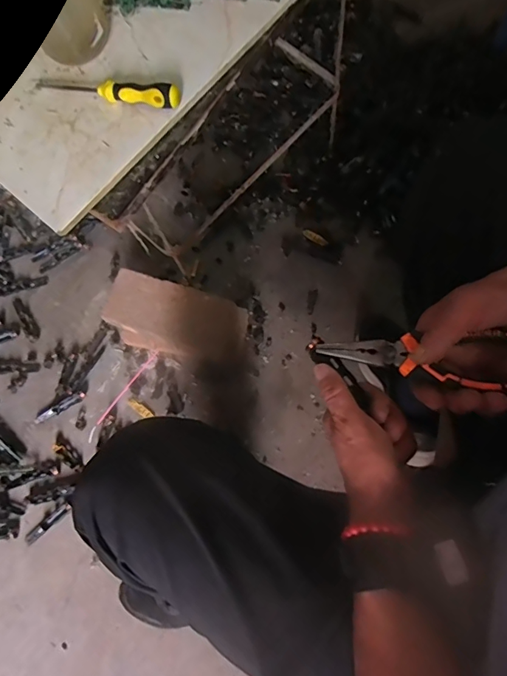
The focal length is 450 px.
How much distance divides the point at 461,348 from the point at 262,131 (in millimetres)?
707

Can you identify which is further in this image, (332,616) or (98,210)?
(98,210)

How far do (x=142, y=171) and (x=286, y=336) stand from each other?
0.442 meters

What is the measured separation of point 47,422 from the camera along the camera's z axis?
80.7 cm

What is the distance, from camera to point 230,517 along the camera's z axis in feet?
1.102

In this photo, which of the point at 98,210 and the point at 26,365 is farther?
the point at 26,365

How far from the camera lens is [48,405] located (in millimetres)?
811

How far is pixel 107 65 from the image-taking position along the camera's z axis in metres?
0.461

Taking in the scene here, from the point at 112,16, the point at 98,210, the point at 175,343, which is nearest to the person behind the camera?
the point at 98,210

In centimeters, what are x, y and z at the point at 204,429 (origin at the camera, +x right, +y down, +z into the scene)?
(-4.6, 8.6, 42.5)

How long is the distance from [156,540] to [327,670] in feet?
0.470

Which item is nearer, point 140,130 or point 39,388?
point 140,130

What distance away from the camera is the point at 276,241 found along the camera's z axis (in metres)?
0.863

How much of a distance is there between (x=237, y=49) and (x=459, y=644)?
532mm

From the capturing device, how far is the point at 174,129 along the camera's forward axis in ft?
1.478

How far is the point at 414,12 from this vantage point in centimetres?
89.6

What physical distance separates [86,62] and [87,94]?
4.9cm

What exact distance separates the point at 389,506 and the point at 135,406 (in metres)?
0.577

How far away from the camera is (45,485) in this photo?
2.538 ft

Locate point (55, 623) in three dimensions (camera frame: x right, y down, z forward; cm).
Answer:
(-31.5, 45.2, 71.4)

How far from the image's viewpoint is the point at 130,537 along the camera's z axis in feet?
1.103

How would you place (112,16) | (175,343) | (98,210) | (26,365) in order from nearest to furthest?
(98,210) → (112,16) → (175,343) → (26,365)

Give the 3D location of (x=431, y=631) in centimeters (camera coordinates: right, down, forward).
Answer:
(11.0, 18.1, 27.7)
